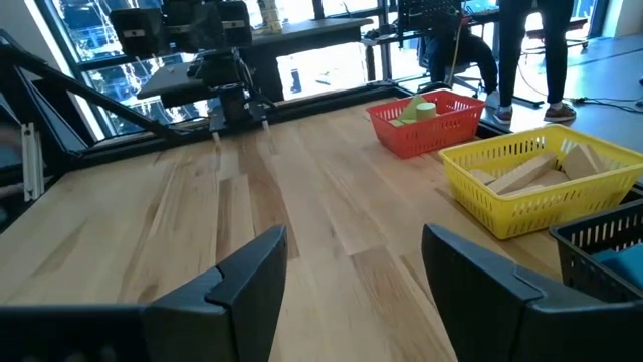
How far back from the lens is the spot at pixel (109, 223)? Measure in metres. ~0.44 m.
Distance of the spot at pixel (396, 127) from camera < 0.2 m? (yes/no) No.
Estimate the distance from the camera to the spot at pixel (214, 111). Measure in metres. ~0.76 m.
